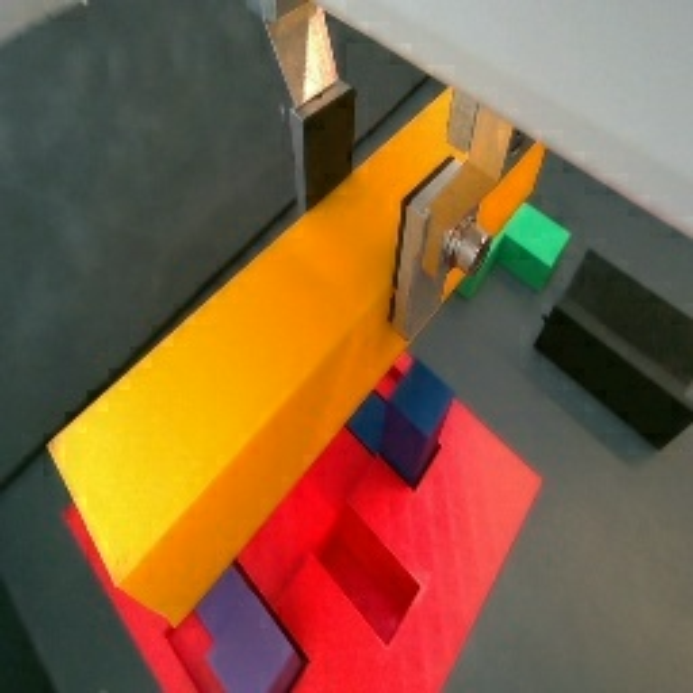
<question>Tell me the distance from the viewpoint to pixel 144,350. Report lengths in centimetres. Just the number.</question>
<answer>40.0</answer>
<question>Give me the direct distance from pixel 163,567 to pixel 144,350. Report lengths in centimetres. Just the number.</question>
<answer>32.0</answer>
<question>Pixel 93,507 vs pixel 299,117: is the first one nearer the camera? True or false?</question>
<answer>true</answer>
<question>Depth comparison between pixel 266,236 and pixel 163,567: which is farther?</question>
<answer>pixel 266,236</answer>
